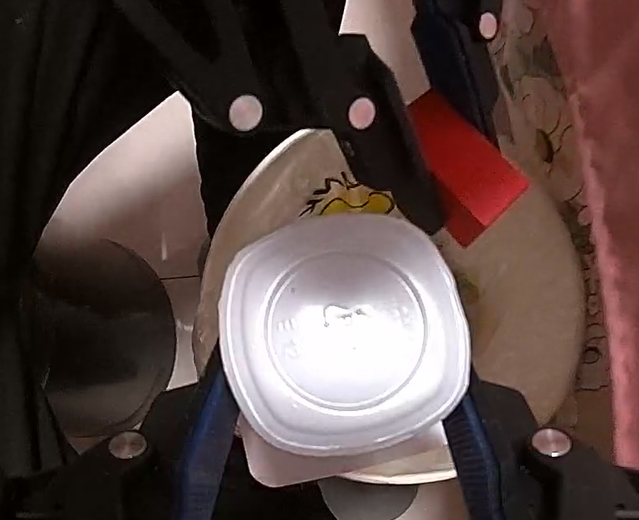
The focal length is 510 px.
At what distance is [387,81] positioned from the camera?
10.9 centimetres

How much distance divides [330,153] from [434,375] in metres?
0.299

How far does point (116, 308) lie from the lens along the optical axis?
0.523 meters

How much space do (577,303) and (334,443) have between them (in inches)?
9.99

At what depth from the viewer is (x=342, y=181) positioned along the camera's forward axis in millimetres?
414

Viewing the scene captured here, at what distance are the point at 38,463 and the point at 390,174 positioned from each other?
0.209 metres

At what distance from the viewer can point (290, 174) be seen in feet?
1.188

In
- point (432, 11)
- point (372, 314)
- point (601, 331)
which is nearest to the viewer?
point (372, 314)

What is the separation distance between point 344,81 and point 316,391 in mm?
63

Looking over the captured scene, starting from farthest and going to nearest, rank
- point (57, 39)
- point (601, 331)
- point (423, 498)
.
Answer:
1. point (423, 498)
2. point (601, 331)
3. point (57, 39)

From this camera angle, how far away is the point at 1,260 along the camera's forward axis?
236 mm

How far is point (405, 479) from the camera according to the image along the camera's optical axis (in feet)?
0.921

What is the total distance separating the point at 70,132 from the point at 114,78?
42mm

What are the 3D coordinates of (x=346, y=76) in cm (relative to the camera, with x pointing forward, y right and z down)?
(10.3, 0.6, -3.9)

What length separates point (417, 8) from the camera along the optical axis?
4.66 inches

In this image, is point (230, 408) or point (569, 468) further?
point (230, 408)

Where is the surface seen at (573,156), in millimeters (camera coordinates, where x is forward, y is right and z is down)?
(284, 158, -62)

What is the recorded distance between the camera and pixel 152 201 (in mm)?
674

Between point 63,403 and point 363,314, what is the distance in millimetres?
455

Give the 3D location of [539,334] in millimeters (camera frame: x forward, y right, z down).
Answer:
(331, 153, 54)

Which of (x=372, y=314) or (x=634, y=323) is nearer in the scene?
(x=372, y=314)

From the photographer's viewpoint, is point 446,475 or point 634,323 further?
point 446,475

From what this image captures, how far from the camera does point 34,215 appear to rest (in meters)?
0.256
